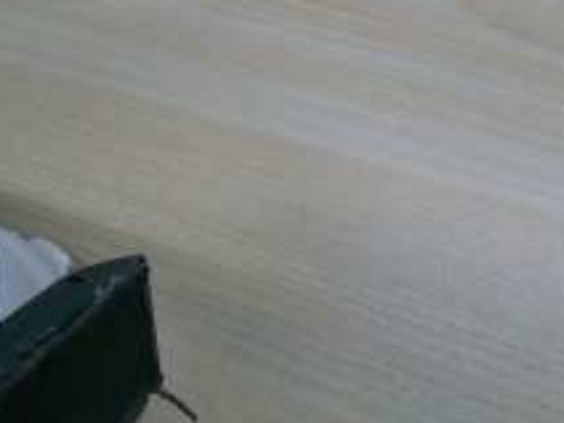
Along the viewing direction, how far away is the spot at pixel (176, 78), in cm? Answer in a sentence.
Its depth is about 17.0 cm.
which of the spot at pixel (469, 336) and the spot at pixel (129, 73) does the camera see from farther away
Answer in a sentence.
The spot at pixel (129, 73) sits farther back.
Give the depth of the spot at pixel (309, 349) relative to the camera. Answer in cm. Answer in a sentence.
It's 12.0 cm away.
